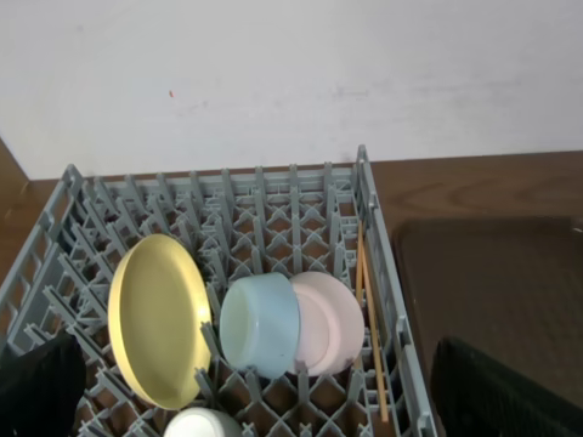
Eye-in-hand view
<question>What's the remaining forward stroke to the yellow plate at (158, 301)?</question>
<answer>28.8 cm.</answer>
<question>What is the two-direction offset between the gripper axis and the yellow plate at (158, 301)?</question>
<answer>Left 10.6 cm; down 20.8 cm.</answer>
